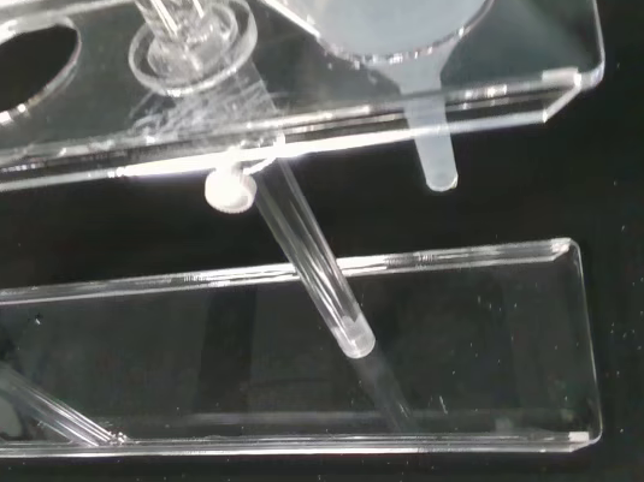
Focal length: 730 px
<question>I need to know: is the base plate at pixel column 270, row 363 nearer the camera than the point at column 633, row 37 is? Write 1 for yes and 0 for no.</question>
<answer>1</answer>
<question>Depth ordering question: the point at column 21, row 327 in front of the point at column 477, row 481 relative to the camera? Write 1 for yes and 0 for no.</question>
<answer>0</answer>
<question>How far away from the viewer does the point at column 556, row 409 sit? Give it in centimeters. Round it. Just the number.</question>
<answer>30</answer>
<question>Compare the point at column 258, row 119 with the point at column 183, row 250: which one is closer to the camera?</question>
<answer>point at column 258, row 119</answer>
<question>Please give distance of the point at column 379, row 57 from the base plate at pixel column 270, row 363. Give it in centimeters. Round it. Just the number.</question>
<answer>21</answer>
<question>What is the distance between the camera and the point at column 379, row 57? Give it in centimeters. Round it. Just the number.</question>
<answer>17</answer>
